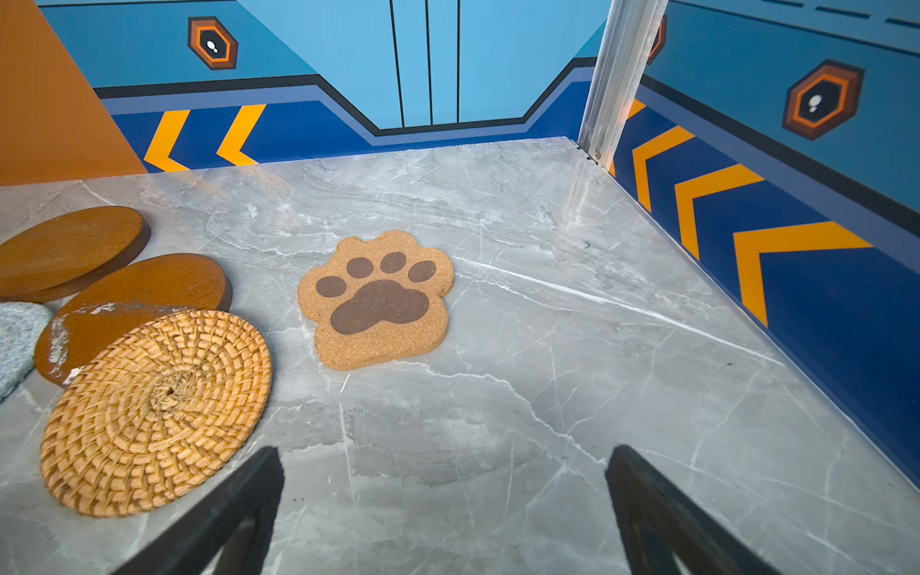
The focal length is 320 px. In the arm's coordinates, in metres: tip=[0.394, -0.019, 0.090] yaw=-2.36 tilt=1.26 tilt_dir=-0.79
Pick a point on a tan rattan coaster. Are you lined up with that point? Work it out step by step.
Tan rattan coaster: at (158, 412)
Spot straight below the gripper: (448, 525)
Error right in the image ≈ -0.162 m
Error up in the image ≈ 0.050 m
Image right, in the arm's axes = (cos(yaw), sin(yaw)) = (cos(-2.36), sin(-2.36)) = (-0.710, -0.704)
Image up, in the arm's axes = (-sin(yaw), cos(yaw)) = (0.704, -0.710)
Move = error right × image right + error up × image up = -0.162 × (-0.710, -0.704) + 0.050 × (0.704, -0.710) = (0.150, 0.079) m
Target = tip + move = (0.394, -0.019) + (0.150, 0.079) = (0.544, 0.060) m
Distance to move = √(0.150² + 0.079²) = 0.170 m
Lined up (within 0.02 m)? 0.170 ≥ 0.02, so no
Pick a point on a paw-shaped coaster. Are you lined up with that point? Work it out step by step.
Paw-shaped coaster: at (372, 296)
Spot straight below the gripper: (448, 525)
Error right in the image ≈ -0.054 m
Error up in the image ≈ 0.130 m
Image right, in the arm's axes = (cos(yaw), sin(yaw)) = (cos(-2.36), sin(-2.36)) = (-0.710, -0.704)
Image up, in the arm's axes = (-sin(yaw), cos(yaw)) = (0.704, -0.710)
Move = error right × image right + error up × image up = -0.054 × (-0.710, -0.704) + 0.130 × (0.704, -0.710) = (0.130, -0.054) m
Target = tip + move = (0.394, -0.019) + (0.130, -0.054) = (0.524, -0.073) m
Distance to move = √(0.130² + (-0.054)²) = 0.141 m
Lined up (within 0.02 m)? 0.141 ≥ 0.02, so no
